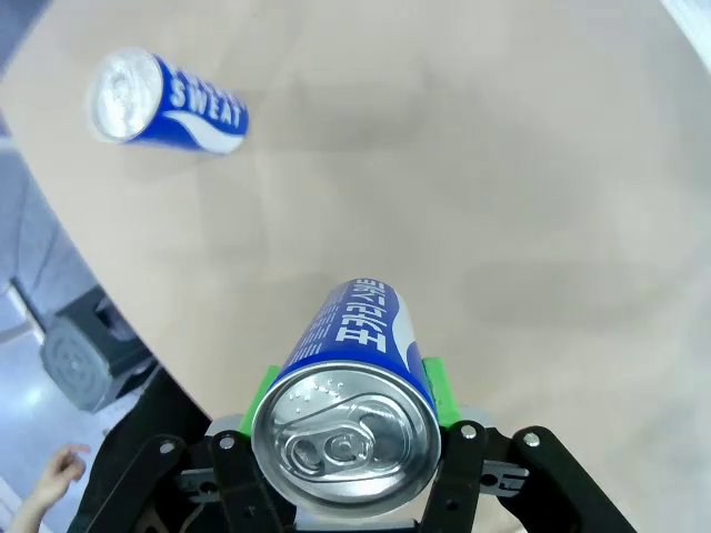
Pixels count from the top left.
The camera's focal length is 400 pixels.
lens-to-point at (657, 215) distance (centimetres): 28
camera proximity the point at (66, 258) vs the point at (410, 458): point at (410, 458)
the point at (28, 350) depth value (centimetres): 143
